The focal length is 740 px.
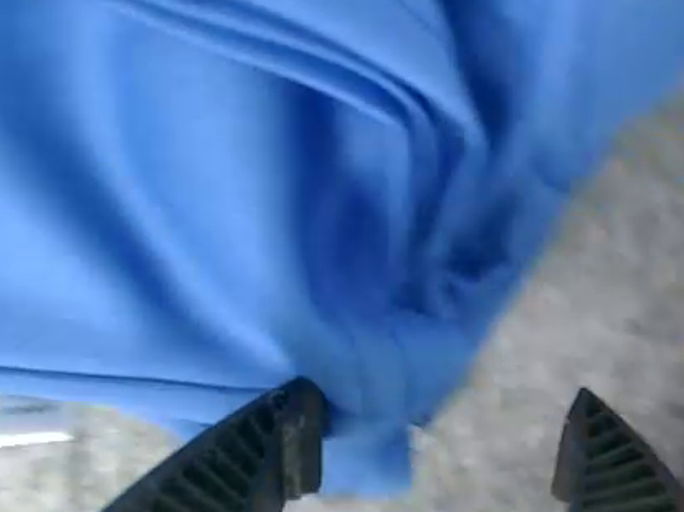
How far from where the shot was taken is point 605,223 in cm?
14.2

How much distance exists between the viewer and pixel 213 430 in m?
0.11

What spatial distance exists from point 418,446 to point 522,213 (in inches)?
2.28

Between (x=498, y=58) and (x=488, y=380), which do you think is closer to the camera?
(x=498, y=58)

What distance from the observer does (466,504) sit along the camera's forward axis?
165mm

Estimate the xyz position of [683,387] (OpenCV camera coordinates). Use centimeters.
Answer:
(7.2, 2.8, 15.3)

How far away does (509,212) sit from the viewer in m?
0.13

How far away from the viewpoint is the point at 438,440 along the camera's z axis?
16.0cm

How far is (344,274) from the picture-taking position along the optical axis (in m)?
0.14

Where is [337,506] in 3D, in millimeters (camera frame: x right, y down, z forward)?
(-1, 56, 166)

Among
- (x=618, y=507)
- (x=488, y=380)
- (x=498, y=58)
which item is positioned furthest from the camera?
(x=488, y=380)

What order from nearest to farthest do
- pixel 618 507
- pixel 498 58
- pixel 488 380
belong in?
pixel 618 507, pixel 498 58, pixel 488 380

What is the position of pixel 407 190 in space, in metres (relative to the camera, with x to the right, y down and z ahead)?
(0.012, -0.012, 0.132)

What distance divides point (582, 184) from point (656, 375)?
0.150ft

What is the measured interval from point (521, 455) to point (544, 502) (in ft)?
0.05

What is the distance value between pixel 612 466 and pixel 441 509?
0.07 meters

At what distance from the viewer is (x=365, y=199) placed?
13.4cm

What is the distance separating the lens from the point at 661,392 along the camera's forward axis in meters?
0.15

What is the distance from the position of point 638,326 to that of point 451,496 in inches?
2.19

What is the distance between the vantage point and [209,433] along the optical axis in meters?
0.11
